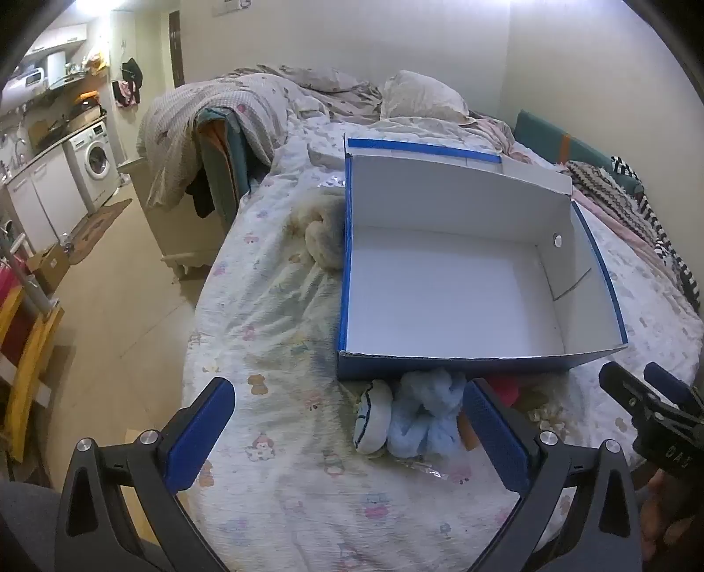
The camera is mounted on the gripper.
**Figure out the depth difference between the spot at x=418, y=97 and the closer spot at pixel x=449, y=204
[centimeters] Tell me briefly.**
That's about 61.5 centimeters.

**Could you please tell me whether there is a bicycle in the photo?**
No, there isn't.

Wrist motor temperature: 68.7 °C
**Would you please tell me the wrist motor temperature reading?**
68.7 °C

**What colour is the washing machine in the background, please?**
White

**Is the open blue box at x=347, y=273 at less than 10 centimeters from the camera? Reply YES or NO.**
NO

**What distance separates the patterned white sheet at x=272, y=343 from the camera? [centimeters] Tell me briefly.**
About 29.9 centimeters from the camera.

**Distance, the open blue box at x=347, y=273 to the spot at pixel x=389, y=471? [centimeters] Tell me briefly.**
About 18.3 centimeters apart.

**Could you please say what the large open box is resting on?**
The bed

